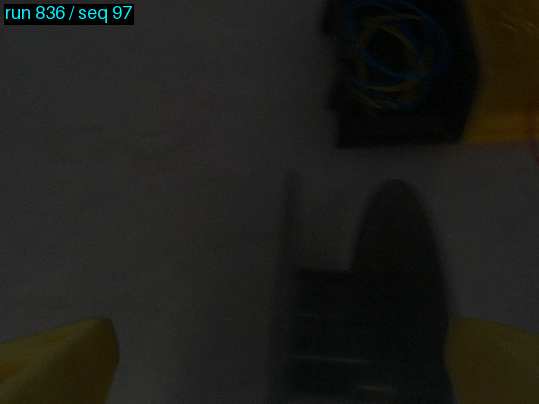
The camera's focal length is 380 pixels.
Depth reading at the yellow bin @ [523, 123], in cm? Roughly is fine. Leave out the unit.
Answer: 34
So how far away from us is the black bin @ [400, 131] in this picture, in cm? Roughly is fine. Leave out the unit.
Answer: 34
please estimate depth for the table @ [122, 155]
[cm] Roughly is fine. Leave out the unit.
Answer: 37
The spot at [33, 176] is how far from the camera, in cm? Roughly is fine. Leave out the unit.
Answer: 36
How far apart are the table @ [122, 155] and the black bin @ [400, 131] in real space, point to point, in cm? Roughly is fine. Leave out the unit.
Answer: 26
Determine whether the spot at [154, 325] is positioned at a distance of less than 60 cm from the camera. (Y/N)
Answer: Y
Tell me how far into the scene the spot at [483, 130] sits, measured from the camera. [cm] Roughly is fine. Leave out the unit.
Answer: 34
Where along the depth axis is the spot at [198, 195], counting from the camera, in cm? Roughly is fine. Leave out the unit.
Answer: 36
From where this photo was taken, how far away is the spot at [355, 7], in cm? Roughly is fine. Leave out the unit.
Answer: 37
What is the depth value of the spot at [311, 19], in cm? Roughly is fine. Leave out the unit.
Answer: 41
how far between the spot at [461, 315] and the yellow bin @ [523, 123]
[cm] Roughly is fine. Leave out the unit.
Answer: 19
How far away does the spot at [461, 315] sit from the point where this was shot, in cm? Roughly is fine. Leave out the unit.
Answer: 34
